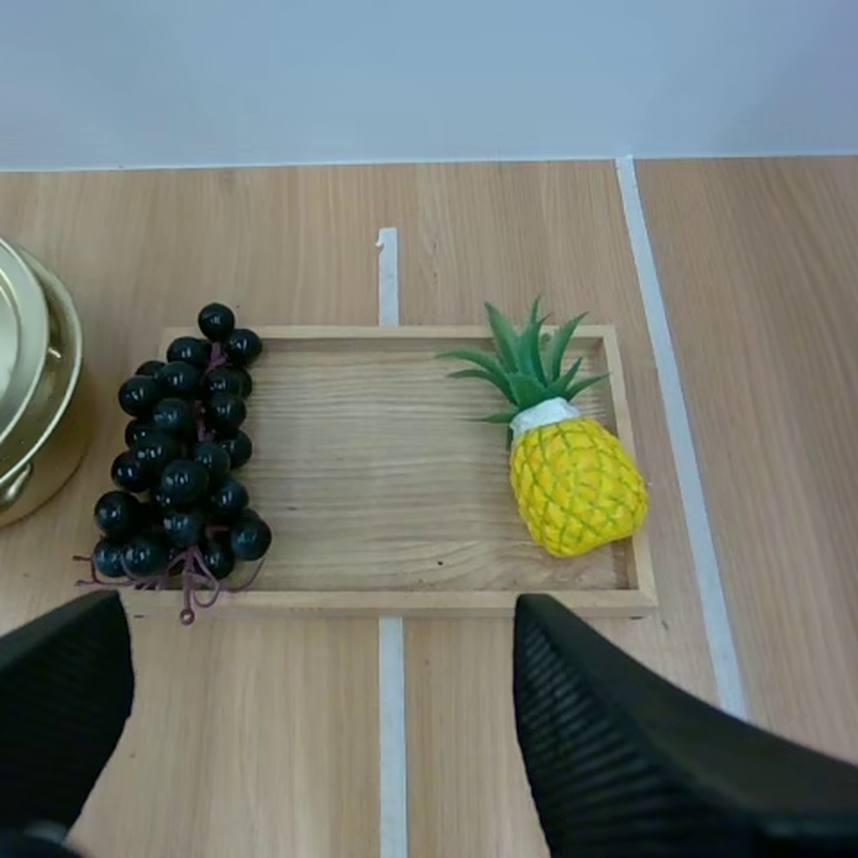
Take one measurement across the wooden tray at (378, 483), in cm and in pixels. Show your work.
Actual size ~ 15.9 cm
Edge pixels: (432, 329), (432, 615)
Apparent size = 615 - 329 = 286 px
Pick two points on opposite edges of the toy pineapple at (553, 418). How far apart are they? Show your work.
Actual size ~ 12.4 cm
Edge pixels: (500, 313), (615, 538)
Apparent size = sqrt((615 - 500)**2 + (538 - 313)**2) = 253 px
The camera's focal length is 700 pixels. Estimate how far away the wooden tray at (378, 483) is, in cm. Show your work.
Depth = focal length * actual size / apparent size = 700 * 15.9 / 286 = 38.9 cm
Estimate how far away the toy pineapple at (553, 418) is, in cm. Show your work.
Depth = focal length * actual size / apparent size = 700 * 12.4 / 253 = 34.3 cm
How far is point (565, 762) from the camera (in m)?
0.088
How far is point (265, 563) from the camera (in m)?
0.357
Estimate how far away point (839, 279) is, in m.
0.433
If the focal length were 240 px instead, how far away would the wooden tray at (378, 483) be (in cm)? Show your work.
Depth = focal length * actual size / apparent size = 240 * 15.9 / 286 = 13.3 cm
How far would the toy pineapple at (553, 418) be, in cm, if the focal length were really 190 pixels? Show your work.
Depth = focal length * actual size / apparent size = 190 * 12.4 / 253 = 9.3 cm
